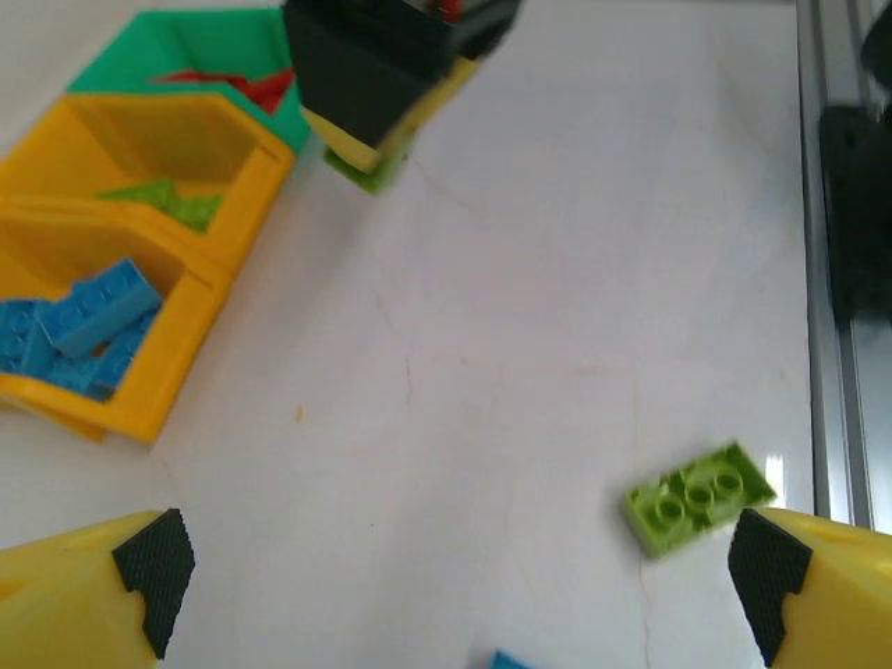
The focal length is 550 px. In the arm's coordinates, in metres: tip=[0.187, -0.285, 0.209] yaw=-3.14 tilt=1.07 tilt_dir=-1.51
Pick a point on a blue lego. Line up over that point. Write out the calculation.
Blue lego: at (116, 361)
Going straight down, the gripper lands at: (507, 651)
Gap right in the picture ≈ -0.231 m
Gap up in the picture ≈ 0.157 m
Picture right, in the arm's axes = (cos(yaw), sin(yaw)) = (cos(-3.14), sin(-3.14)) = (-1.000, -0.002)
Picture up, in the arm's axes = (-sin(yaw), cos(yaw)) = (0.002, -1.000)
Move = gap right * picture right + gap up * picture up = -0.231 * (-1.000, -0.002) + 0.157 * (0.002, -1.000) = (0.231, -0.157) m
Target = tip + move = (0.187, -0.285) + (0.231, -0.157) = (0.418, -0.442) m
Distance to move = sqrt(0.231^2 + (-0.157)^2) = 0.279 m
Already lined up (within 0.02 m)? 0.279 >= 0.02, so no
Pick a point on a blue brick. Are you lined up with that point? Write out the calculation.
Blue brick: at (106, 303)
Going straight down, the gripper lands at: (507, 651)
Gap right in the picture ≈ -0.231 m
Gap up in the picture ≈ 0.185 m
Picture right, in the arm's axes = (cos(yaw), sin(yaw)) = (cos(-3.14), sin(-3.14)) = (-1.000, -0.002)
Picture up, in the arm's axes = (-sin(yaw), cos(yaw)) = (0.002, -1.000)
Move = gap right * picture right + gap up * picture up = -0.231 * (-1.000, -0.002) + 0.185 * (0.002, -1.000) = (0.231, -0.185) m
Target = tip + move = (0.187, -0.285) + (0.231, -0.185) = (0.418, -0.470) m
Distance to move = sqrt(0.231^2 + (-0.185)^2) = 0.296 m
Lined up (within 0.02 m)? 0.296 >= 0.02, so no
